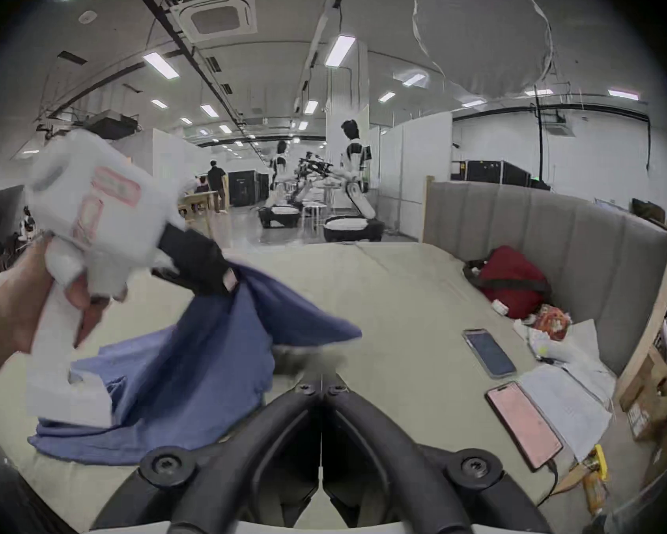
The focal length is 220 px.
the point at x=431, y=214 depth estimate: 1.08 m
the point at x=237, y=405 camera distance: 0.24 m
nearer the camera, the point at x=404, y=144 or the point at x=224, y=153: the point at x=404, y=144
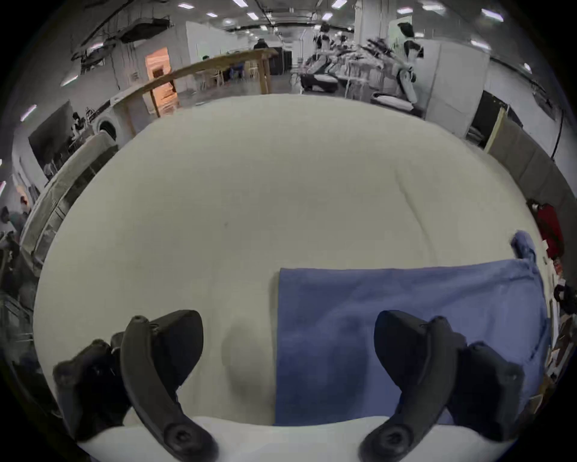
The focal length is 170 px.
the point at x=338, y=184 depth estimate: 0.17 m
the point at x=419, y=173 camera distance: 0.19 m
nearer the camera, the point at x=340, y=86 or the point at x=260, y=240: the point at x=260, y=240
